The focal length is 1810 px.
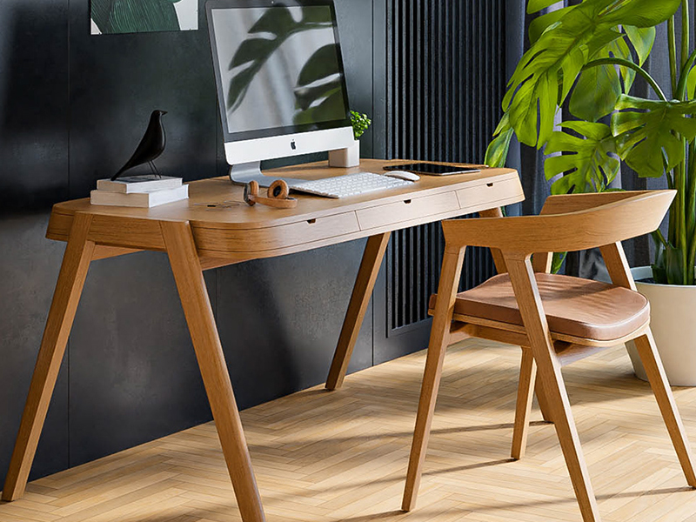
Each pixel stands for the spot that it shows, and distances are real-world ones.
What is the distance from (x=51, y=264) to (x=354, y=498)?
98 cm

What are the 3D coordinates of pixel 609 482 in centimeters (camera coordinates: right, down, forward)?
(66, 56, 461)

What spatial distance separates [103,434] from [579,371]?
2075 mm

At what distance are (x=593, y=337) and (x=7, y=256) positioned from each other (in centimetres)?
148

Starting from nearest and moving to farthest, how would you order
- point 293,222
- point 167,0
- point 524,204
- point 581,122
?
point 293,222 < point 167,0 < point 581,122 < point 524,204

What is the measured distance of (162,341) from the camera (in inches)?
205

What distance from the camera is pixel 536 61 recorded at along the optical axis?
5412 mm

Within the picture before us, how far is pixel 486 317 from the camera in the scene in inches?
164

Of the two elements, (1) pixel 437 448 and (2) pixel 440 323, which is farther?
(1) pixel 437 448

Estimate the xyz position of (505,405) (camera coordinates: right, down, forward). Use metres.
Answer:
(0.50, 0.46, 5.72)

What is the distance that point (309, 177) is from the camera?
523cm

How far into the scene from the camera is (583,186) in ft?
19.6

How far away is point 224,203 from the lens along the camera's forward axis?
444 centimetres

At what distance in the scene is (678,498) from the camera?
442 centimetres

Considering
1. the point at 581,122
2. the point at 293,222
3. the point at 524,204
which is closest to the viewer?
the point at 293,222

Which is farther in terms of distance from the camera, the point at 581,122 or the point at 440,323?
the point at 581,122

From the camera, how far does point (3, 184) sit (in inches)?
173

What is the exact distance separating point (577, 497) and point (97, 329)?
152cm

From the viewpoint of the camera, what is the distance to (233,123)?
481 cm

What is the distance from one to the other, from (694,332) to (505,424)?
888mm

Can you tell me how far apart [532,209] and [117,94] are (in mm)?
3136

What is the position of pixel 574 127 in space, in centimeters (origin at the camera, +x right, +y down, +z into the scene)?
(74, -44, 594)

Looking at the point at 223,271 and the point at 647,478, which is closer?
the point at 647,478
